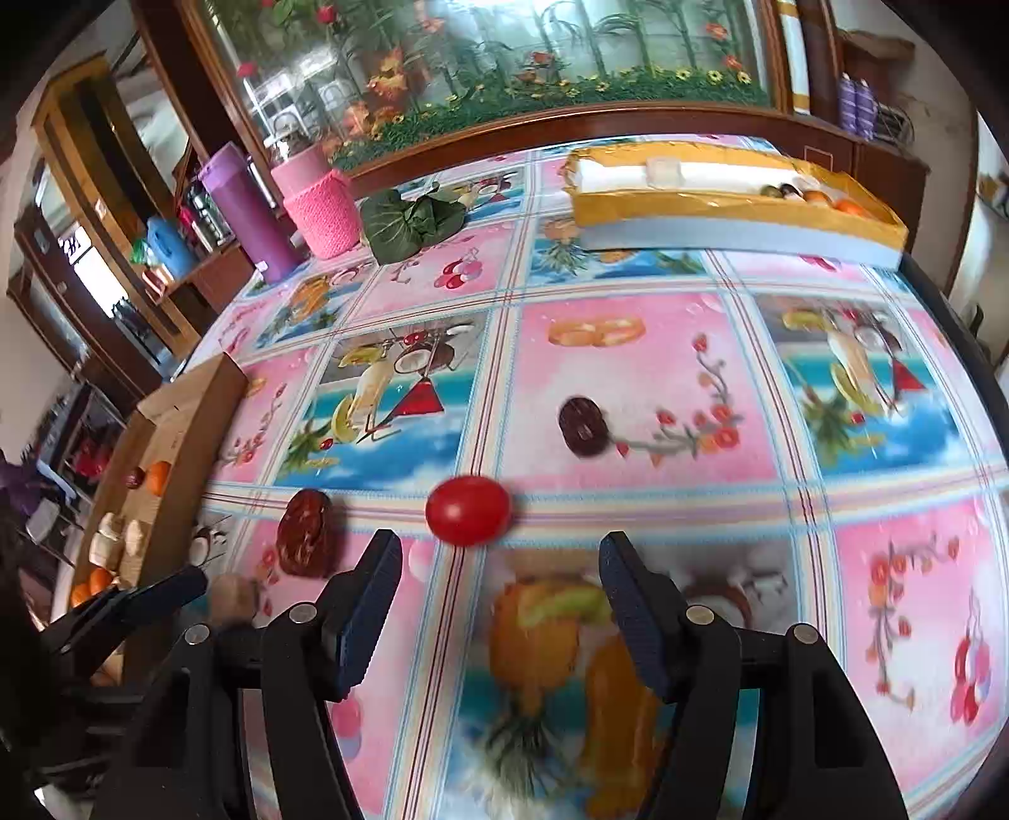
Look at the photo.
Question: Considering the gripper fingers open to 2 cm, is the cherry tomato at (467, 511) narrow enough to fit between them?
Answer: No.

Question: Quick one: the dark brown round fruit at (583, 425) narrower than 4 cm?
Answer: Yes.

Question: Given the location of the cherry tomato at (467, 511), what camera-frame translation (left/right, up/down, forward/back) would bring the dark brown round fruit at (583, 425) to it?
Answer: 4.6 cm left, 3.1 cm down, 1.9 cm back.

